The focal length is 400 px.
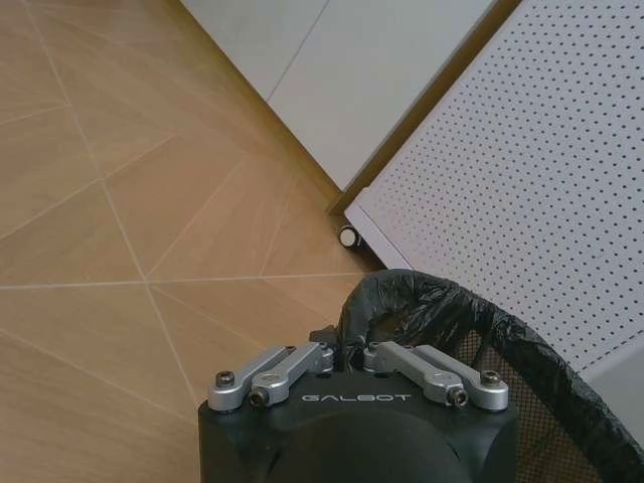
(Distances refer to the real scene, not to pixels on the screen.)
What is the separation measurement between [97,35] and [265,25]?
1.489 ft

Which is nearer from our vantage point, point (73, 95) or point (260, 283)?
point (260, 283)

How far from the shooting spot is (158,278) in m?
0.530

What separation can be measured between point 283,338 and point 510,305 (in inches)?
16.52

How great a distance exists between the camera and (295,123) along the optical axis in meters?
1.094

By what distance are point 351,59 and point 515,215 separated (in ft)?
1.846

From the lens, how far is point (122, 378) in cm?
40.4

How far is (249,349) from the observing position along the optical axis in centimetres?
53.2

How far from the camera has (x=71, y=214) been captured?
520 millimetres

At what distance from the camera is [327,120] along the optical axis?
1.024 m

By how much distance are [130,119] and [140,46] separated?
461mm

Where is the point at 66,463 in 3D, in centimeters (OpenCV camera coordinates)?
(-21.4, 17.9, 32.8)

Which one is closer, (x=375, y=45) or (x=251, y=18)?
(x=375, y=45)

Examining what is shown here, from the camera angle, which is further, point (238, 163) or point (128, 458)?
point (238, 163)

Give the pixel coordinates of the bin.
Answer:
(472, 327)

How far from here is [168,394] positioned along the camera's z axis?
42.0cm

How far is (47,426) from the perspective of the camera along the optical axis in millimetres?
338

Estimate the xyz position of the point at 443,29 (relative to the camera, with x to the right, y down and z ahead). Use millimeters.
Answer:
(254, -467, 837)
